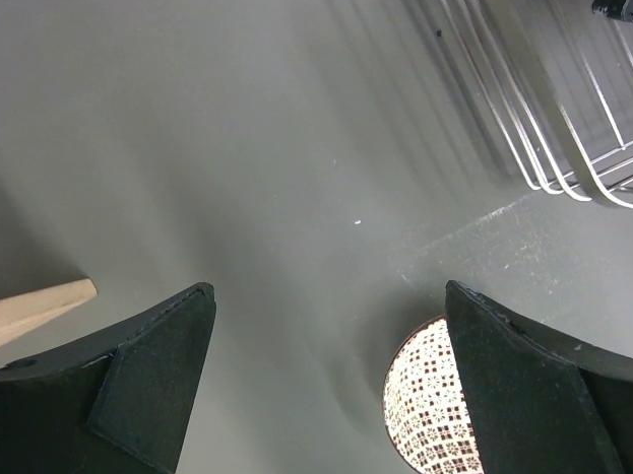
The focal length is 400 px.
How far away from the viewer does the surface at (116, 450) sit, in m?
0.083
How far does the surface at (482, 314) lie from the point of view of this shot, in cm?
11.0
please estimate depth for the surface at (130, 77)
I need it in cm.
30.1
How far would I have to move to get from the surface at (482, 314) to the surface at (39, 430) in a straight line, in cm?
10.2
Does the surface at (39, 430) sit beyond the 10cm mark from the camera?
nope
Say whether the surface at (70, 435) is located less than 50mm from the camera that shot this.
nope
